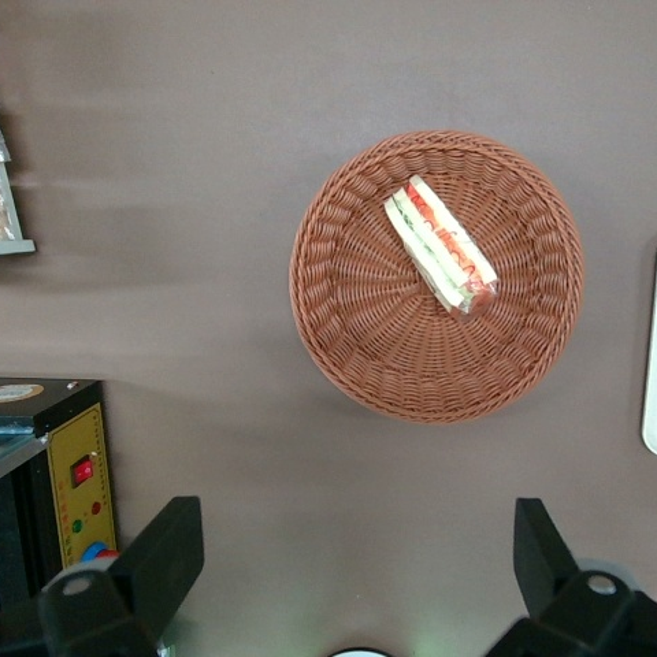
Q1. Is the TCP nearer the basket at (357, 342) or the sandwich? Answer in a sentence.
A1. The sandwich sits closer.

